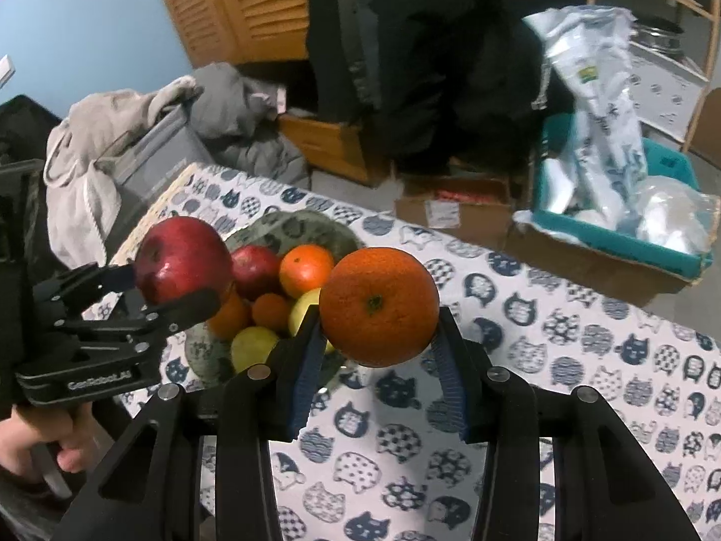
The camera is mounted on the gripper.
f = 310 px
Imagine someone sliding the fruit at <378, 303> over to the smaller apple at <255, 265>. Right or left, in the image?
left
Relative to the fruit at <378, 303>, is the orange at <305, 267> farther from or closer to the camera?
farther
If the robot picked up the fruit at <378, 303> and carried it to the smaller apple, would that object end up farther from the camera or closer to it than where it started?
farther
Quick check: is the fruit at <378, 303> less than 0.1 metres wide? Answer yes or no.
Yes
